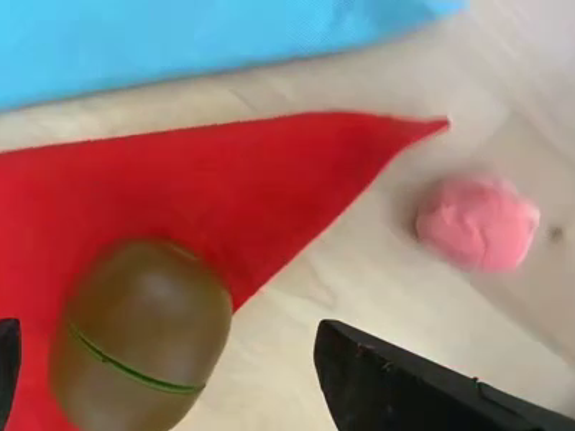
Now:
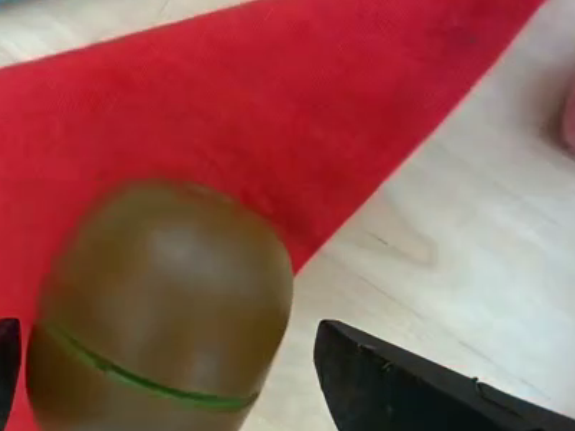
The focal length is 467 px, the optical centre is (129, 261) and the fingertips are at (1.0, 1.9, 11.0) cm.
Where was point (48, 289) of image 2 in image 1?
[69, 306]
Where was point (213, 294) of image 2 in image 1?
[181, 319]
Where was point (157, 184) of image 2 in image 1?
[149, 243]
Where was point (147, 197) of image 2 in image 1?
[142, 252]
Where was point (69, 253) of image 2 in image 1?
[86, 284]
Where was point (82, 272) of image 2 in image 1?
[94, 297]
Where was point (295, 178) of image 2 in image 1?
[242, 242]
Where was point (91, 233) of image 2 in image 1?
[103, 272]
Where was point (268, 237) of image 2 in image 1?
[217, 287]
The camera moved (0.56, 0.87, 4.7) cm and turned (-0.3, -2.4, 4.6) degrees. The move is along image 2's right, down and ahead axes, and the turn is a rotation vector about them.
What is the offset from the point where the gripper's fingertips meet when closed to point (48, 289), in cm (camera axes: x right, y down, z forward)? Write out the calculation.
Same point in image 1: (69, 306)
Lens distortion: small
Corrected for the turn = (69, 306) rotated by (0.3, 2.4, -4.6) degrees = (92, 307)
Parallax in x = 92 - 48 = 44 px
Pixels from centre = 92 - 129 = -37 px
Depth = (focal length * move right - pixels from centre * move ahead) / parallax = (467 * 0.56 - (-37) * 4.7) / 44 = (261.52 - (-173.9)) / 44 = 435.42 / 44 = 9.9 cm
Right of the camera = (x - centre x) * depth / focal length = (48 - 129) * 9.9 / 467 = -1.7 cm
Down from the camera = (y - centre y) * depth / focal length = (289 - 261) * 9.9 / 467 = 0.6 cm
Offset = (right, down, depth) - fingertips = (-1.7, 0.6, 9.9) - (1.0, 1.9, 11.0) = (-2.7, -1.3, -1.1) cm
Between the fingers? maybe
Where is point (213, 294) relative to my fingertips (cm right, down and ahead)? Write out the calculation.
Same point in image 1: (181, 319)
Lens distortion: small
Corrected for the turn = (181, 319) rotated by (0.3, 2.4, -4.6) degrees = (205, 312)
Parallax in y = 312 - 294 = 18 px
Pixels from centre = 312 - 261 = 51 px
Depth = (focal length * move down - pixels from centre * move ahead) / parallax = (467 * 0.87 - 51 * 4.7) / 18 = (406.29 - 239.7) / 18 = 166.59 / 18 = 9.3 cm
Right of the camera = (x - centre x) * depth / focal length = (213 - 129) * 9.3 / 467 = 1.7 cm
Down from the camera = (y - centre y) * depth / focal length = (294 - 261) * 9.3 / 467 = 0.7 cm
Offset = (right, down, depth) - fingertips = (1.7, 0.7, 9.3) - (1.0, 1.9, 11.0) = (0.7, -1.2, -1.7) cm
Between the fingers? maybe
